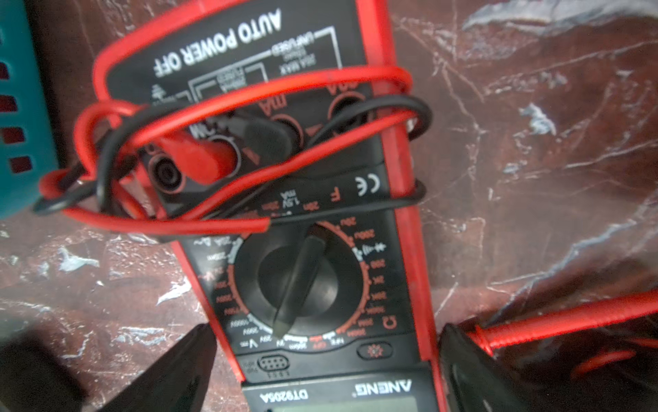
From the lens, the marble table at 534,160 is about 9.3 cm away.
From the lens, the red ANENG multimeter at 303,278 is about 7.7 cm away.
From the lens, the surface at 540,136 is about 9.1 cm away.
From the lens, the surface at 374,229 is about 7.2 cm away.
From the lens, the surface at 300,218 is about 7.0 cm away.
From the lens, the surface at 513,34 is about 8.2 cm away.
